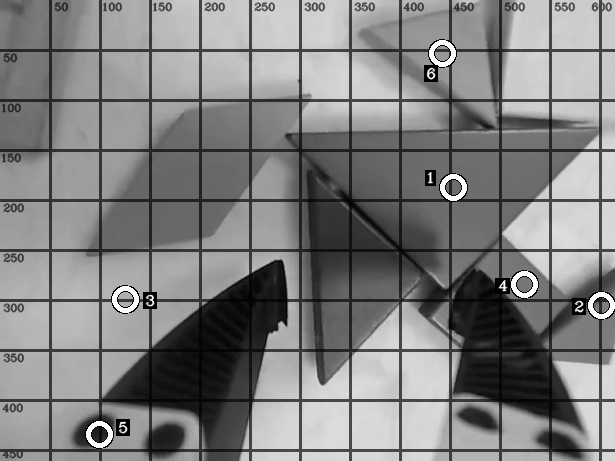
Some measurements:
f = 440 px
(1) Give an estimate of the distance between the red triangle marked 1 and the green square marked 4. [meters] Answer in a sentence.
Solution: My estimate is 0.040 metres.
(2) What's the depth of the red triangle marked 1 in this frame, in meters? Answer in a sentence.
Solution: The camera is 0.127 metres from the red triangle marked 1.
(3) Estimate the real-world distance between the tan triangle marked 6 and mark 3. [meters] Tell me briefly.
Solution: About 0.112 metres.
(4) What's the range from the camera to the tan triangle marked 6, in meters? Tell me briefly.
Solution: Close to 0.119 metres.
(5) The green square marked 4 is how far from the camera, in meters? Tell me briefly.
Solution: Approximately 0.136 metres.
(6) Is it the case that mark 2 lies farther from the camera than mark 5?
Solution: Yes
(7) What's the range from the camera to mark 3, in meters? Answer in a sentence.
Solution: The depth is 0.126 metres.
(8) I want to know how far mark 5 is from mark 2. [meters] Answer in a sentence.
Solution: The distance is about 0.147 metres.
